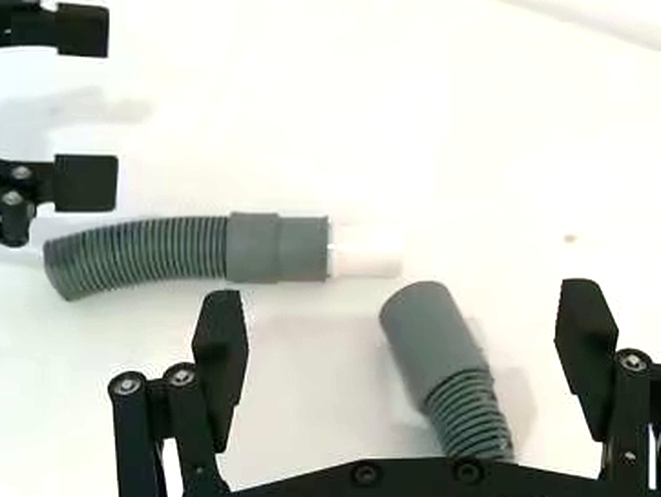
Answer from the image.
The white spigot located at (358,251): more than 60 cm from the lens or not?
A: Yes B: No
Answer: B: No
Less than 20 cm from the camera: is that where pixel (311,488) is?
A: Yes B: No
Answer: A: Yes
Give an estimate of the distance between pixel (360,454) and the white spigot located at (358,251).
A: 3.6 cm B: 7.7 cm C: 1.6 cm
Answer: B: 7.7 cm
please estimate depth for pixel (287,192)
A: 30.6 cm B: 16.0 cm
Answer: A: 30.6 cm
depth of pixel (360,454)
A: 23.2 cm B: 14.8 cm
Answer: A: 23.2 cm
